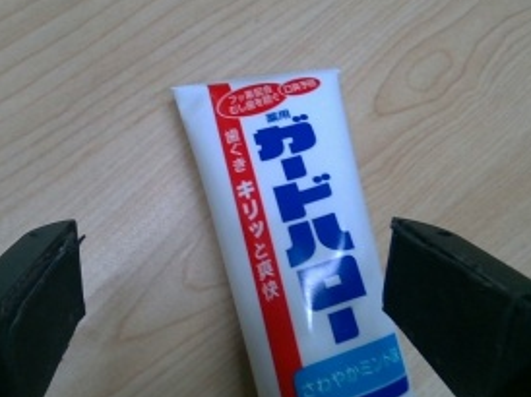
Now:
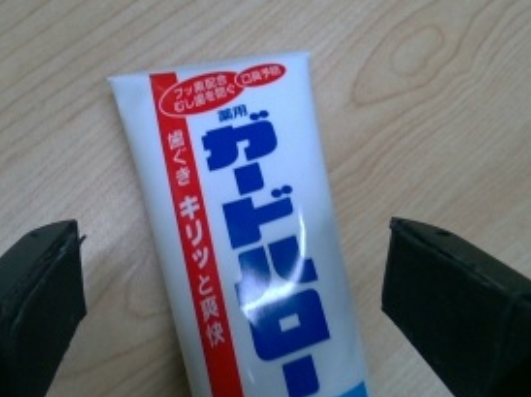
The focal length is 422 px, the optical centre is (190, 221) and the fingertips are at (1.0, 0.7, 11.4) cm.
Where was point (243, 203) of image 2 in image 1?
[289, 187]
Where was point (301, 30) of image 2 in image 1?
[330, 52]
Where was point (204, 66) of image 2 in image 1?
[252, 79]
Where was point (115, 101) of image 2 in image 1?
[176, 107]
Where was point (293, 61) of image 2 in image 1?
[326, 75]
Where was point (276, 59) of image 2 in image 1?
[311, 73]
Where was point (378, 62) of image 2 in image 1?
[396, 80]
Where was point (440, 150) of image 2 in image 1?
[452, 153]
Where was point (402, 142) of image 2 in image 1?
[418, 146]
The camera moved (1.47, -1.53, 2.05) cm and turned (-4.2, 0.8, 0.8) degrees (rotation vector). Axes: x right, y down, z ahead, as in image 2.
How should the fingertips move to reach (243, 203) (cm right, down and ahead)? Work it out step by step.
In image 1: (289, 187)
Lens distortion: small
With the camera's turn undone = (289, 187) rotated by (4.2, -0.8, -0.8) degrees = (283, 154)
Disparity in y = 154 − 203 = -49 px
Pixels from centre = 154 − 221 = -67 px
Depth = (focal length × move down − pixels from centre × move ahead) ÷ disparity = (422 × (-1.53) − (-67) × 2.05) ÷ (-49) = (-645.66 − (-137.35)) ÷ (-49) = -508.31 ÷ (-49) = 10.4 cm
Right of the camera = (x − centre x) × depth ÷ focal length = (243 − 190) × 10.4 ÷ 422 = 1.3 cm
Down from the camera = (y − centre y) × depth ÷ focal length = (203 − 221) × 10.4 ÷ 422 = -0.4 cm
Offset = (right, down, depth) − fingertips = (1.3, -0.4, 10.4) − (1.0, 0.7, 11.4) = (0.3, -1.1, -1.0) cm
If I closed now, would that point be between the fingertips? maybe
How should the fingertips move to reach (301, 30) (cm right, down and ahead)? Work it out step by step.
In image 1: (330, 52)
Lens distortion: small
With the camera's turn undone = (330, 52) rotated by (4.2, -0.8, -0.8) degrees = (325, 14)
Disparity in x = 325 − 301 = 24 px
Pixels from centre = 325 − 190 = 135 px
Depth = (focal length × move right − pixels from centre × move ahead) ÷ disparity = (422 × 1.47 − 135 × 2.05) ÷ 24 = (620.34 − 276.75) ÷ 24 = 343.59 ÷ 24 = 14.3 cm
Right of the camera = (x − centre x) × depth ÷ focal length = (301 − 190) × 14.3 ÷ 422 = 3.8 cm
Down from the camera = (y − centre y) × depth ÷ focal length = (30 − 221) × 14.3 ÷ 422 = -6.5 cm
Offset = (right, down, depth) − fingertips = (3.8, -6.5, 14.3) − (1.0, 0.7, 11.4) = (2.8, -7.2, 2.9) cm
If I closed now, would that point be between the fingertips? no
